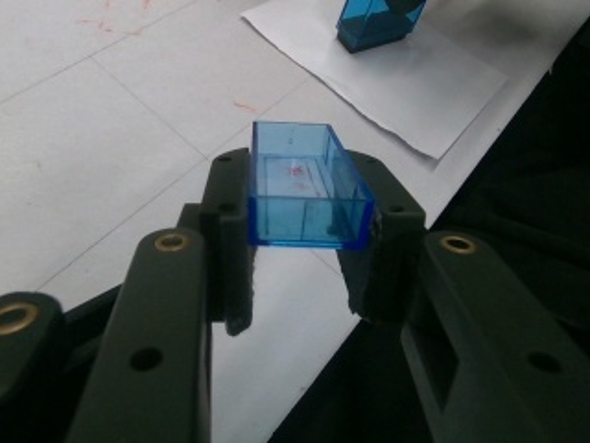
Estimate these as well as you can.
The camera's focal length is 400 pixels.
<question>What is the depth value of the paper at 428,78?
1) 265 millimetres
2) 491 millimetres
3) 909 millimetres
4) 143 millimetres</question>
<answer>1</answer>
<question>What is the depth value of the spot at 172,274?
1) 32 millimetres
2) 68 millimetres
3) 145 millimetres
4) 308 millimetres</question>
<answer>2</answer>
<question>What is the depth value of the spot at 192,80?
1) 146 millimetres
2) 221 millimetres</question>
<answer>2</answer>
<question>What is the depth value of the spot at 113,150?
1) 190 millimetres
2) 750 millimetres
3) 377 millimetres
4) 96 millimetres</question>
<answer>1</answer>
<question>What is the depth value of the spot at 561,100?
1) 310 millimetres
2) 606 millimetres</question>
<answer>1</answer>
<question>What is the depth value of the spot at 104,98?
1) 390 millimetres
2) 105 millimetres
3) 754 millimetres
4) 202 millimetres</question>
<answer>4</answer>
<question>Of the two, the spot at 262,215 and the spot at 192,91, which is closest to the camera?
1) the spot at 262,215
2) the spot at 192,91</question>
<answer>1</answer>
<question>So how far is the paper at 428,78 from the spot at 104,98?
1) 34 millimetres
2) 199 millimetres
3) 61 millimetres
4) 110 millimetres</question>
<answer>2</answer>
